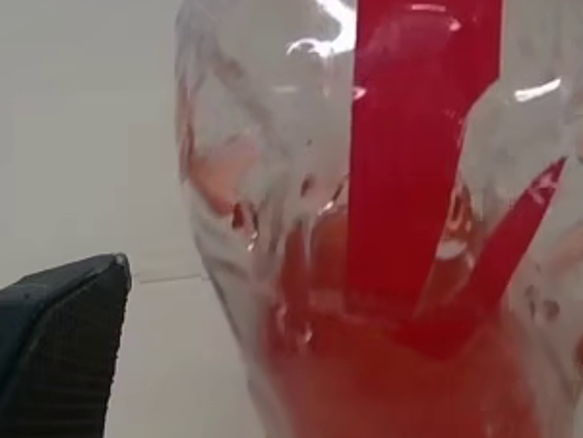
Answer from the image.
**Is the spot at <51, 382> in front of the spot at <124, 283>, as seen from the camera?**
yep

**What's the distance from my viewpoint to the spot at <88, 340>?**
The spot at <88, 340> sits about 0.088 m away.

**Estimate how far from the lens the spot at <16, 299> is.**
The depth is 0.080 m.

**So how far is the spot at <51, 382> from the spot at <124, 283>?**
Roughly 0.030 m in a straight line.

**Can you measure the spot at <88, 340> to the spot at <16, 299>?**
roughly 0.011 m

